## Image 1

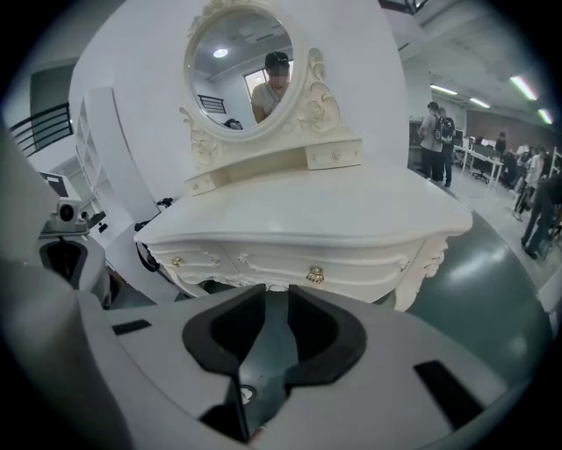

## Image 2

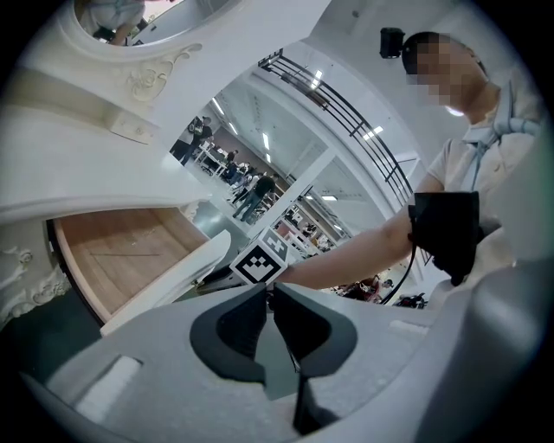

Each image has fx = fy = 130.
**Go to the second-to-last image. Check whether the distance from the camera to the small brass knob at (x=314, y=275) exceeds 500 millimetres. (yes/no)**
no

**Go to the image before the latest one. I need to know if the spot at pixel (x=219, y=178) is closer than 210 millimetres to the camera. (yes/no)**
no

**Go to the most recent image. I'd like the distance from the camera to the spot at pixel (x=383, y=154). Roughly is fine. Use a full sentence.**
Relative to the camera, the spot at pixel (x=383, y=154) sits at a depth of 2289 millimetres.

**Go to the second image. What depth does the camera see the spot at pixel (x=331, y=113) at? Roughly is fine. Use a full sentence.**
Relative to the camera, the spot at pixel (x=331, y=113) sits at a depth of 2221 millimetres.

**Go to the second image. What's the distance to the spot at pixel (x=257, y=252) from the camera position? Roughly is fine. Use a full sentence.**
Along the camera's viewing axis, the spot at pixel (x=257, y=252) is 188 millimetres out.

